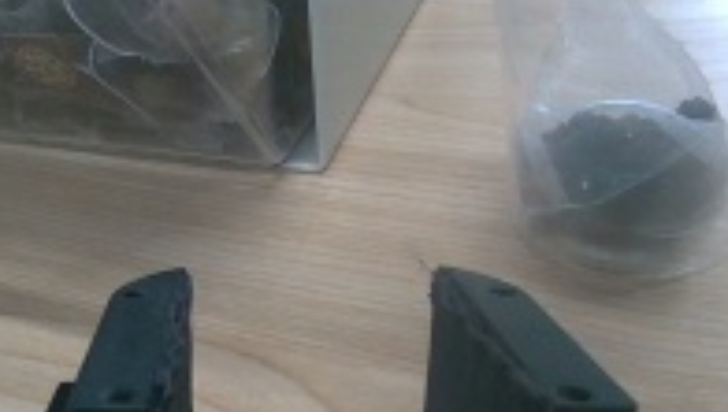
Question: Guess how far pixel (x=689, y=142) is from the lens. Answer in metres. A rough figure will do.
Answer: about 0.16m

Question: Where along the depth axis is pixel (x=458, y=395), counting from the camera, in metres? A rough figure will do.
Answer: about 0.09m

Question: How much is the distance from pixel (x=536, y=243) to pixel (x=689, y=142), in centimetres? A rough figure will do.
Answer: about 4cm

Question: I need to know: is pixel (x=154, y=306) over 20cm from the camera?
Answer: nope

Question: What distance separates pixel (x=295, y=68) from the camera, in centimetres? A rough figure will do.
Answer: about 20cm

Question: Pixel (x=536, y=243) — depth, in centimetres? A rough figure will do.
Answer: about 19cm

